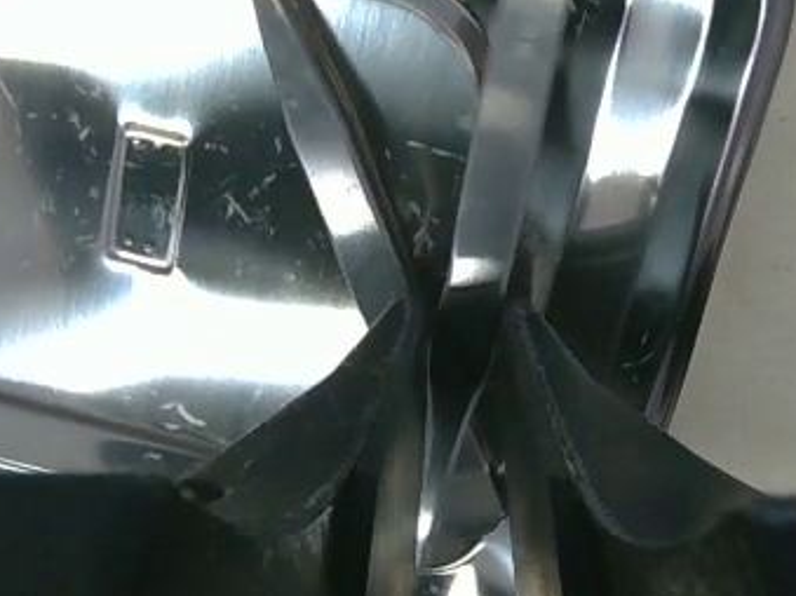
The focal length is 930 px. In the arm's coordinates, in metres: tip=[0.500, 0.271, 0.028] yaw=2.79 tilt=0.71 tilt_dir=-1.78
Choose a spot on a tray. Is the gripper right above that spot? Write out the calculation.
Tray: at (15, 233)
Where the gripper would land: (461, 323)
Error right in the picture ~ -0.078 m
Error up in the picture ~ 0.012 m
Picture right, in the arm's axes = (cos(yaw), sin(yaw)) = (cos(2.79), sin(2.79)) = (-0.939, 0.344)
Picture up, in the arm's axes = (-sin(yaw), cos(yaw)) = (-0.344, -0.939)
Move = error right * picture right + error up * picture up = -0.078 * (-0.939, 0.344) + 0.012 * (-0.344, -0.939) = (0.069, -0.038) m
New position = tip + move = (0.500, 0.271) + (0.069, -0.038) = (0.569, 0.233) m
Length of the move = sqrt(0.069**2 + (-0.038)**2) = 0.079 m
Lined up (within 0.02 m)? 0.079 >= 0.02, so no
